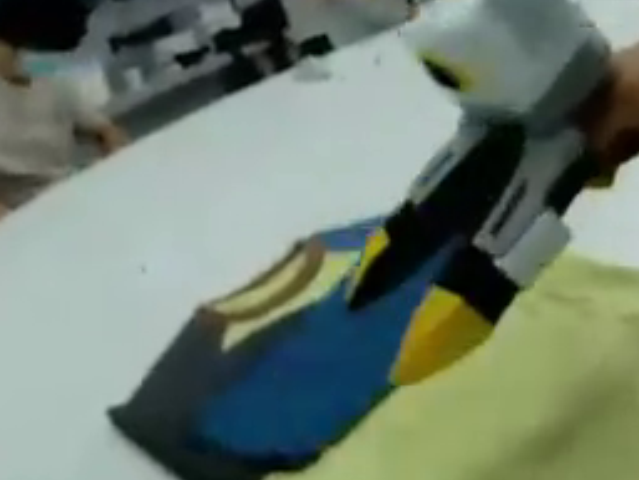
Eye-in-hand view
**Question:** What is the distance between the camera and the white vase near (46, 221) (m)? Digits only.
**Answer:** white vase not visible

**Question:** How far does the spot at (289, 332) sit from the garment near (289, 351) (m)? Digits only.
**Answer:** 0.025

